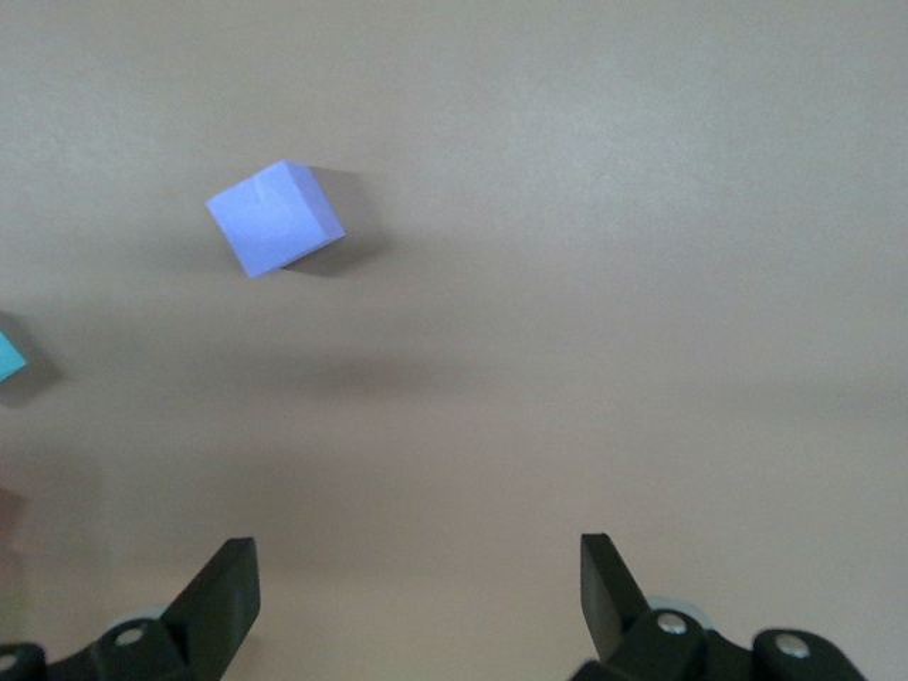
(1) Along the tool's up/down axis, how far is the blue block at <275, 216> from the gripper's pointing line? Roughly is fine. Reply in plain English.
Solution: Go 120mm up.
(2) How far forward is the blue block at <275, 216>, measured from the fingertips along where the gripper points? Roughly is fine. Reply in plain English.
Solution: Estimated 221mm.
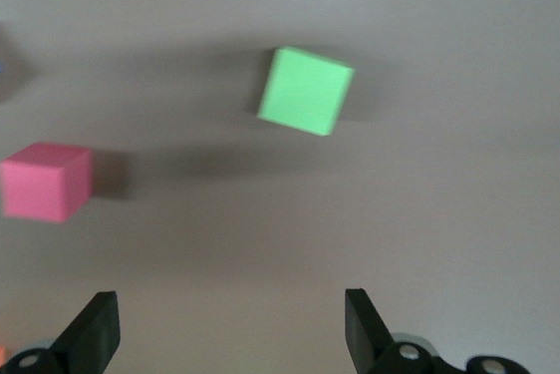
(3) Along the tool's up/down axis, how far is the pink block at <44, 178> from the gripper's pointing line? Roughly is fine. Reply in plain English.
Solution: Go 13mm up.
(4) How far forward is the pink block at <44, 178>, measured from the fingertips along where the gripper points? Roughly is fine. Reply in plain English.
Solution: Estimated 210mm.
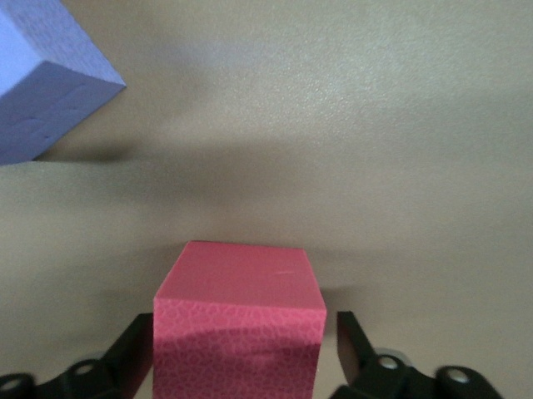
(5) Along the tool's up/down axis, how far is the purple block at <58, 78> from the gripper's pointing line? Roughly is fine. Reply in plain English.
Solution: Go 106mm up.
